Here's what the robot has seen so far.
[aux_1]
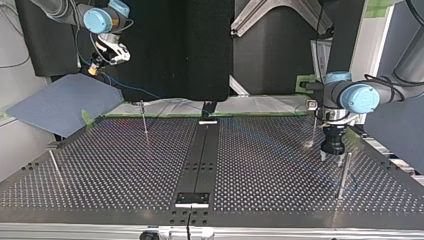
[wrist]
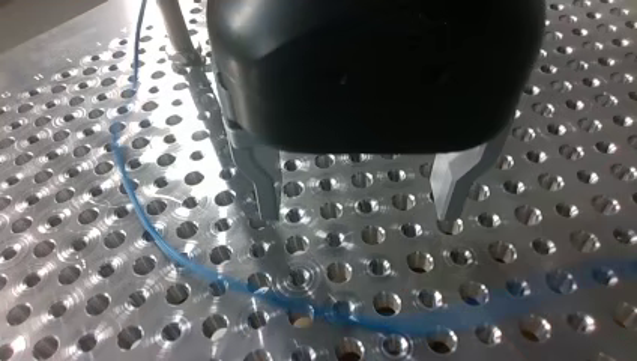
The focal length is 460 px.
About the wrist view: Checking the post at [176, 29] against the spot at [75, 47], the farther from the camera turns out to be the spot at [75, 47].
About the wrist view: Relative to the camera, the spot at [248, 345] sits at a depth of 14.5cm.
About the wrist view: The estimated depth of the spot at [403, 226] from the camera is 17.0cm.
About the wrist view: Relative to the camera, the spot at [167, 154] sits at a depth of 21.1cm.
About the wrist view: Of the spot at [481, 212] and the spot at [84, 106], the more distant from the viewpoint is the spot at [84, 106].
